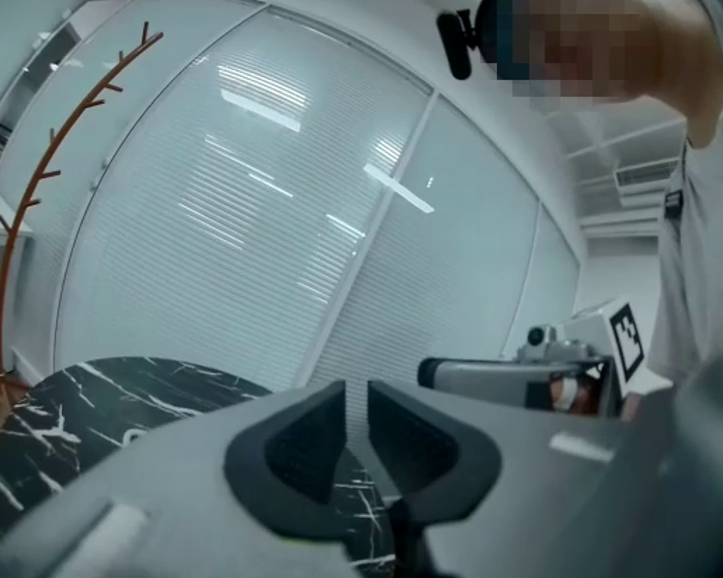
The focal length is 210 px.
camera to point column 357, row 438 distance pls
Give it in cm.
96.1

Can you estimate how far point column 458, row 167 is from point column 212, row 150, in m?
1.214

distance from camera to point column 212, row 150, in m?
0.614

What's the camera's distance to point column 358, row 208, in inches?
34.0

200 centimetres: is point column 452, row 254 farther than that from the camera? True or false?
false

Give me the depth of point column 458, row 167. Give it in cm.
104.5

